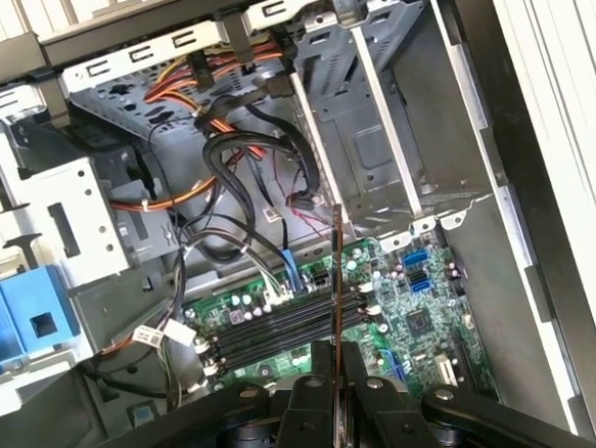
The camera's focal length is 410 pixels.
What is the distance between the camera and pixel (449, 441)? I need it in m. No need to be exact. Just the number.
0.10
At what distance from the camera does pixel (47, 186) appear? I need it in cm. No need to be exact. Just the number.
21
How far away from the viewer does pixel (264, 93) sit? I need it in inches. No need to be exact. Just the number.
9
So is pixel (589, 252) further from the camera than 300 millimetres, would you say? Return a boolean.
True
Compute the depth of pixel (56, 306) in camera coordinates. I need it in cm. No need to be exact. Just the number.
20
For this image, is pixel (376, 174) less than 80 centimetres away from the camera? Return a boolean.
True
